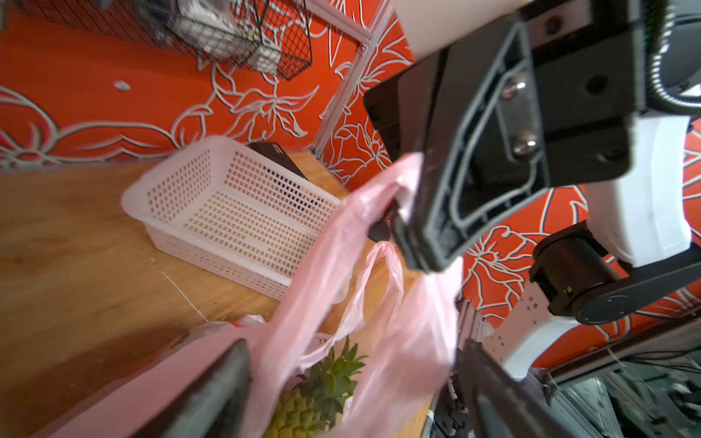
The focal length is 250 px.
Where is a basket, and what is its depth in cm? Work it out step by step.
Position in the image: (227, 212)
Opposite edges: (194, 264), (256, 152)
Size in pixels = √((256 − 194)² + (264 − 152)²) = 128 px
Actual size ≈ 24.7 cm
Distance = focal length × actual size / size in pixels = 250 × 24.7 / 128 = 48.2 cm
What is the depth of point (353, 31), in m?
0.684
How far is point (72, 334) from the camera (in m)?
0.290
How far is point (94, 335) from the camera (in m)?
0.299
